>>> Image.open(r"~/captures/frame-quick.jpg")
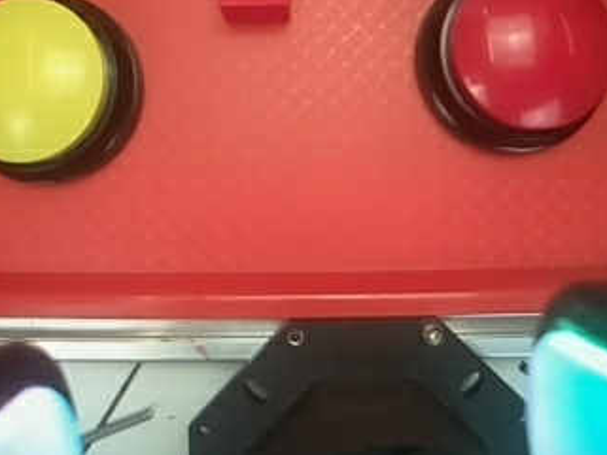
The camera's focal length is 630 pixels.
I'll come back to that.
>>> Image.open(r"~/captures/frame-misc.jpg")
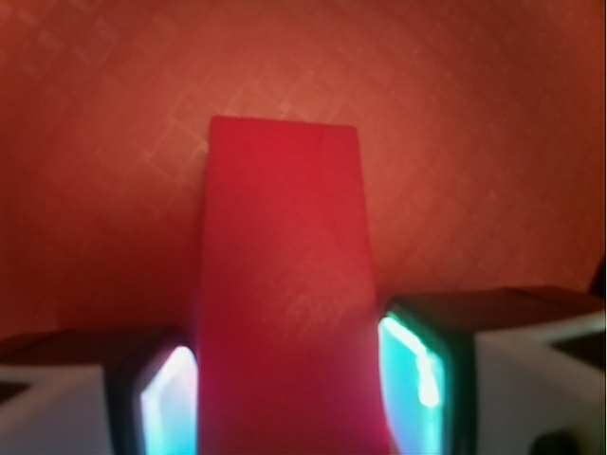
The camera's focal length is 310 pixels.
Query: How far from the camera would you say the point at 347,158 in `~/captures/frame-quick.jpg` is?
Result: It's 285 mm away.
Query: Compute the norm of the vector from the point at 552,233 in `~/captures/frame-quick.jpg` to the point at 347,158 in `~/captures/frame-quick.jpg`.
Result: That's roughly 102 mm.
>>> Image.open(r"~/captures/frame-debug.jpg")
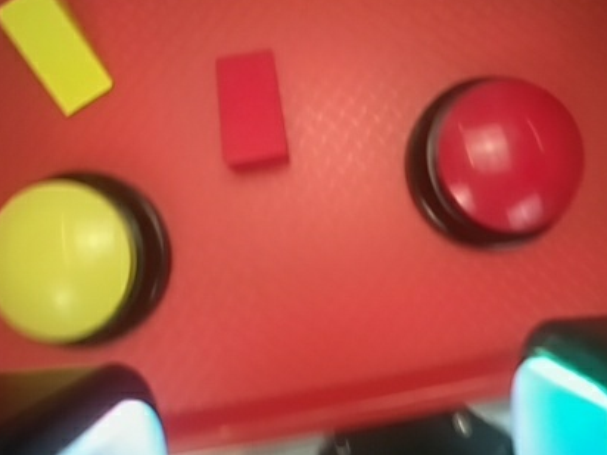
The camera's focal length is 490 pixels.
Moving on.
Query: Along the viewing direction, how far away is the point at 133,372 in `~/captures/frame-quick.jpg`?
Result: Roughly 296 mm from the viewpoint.
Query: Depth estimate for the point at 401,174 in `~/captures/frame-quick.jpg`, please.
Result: It's about 285 mm away.
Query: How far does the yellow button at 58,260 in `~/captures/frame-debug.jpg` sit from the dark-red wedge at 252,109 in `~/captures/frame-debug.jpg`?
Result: Roughly 110 mm in a straight line.
